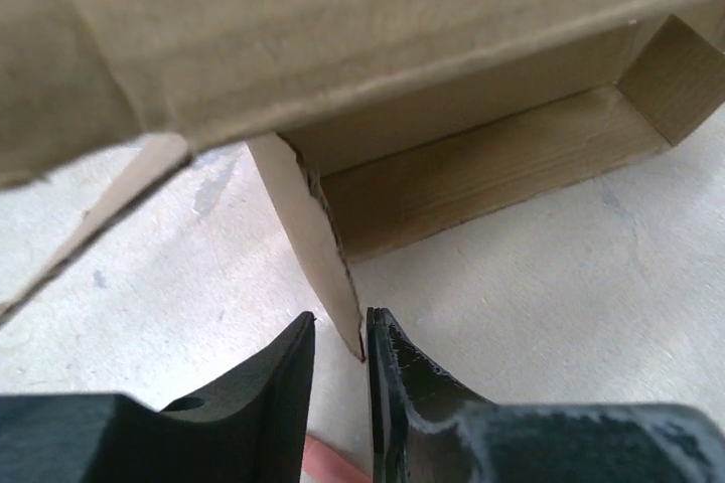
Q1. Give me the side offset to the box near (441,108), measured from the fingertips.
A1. Should be 3.9 cm right.

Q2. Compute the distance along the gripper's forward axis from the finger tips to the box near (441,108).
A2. Close to 9.1 cm.

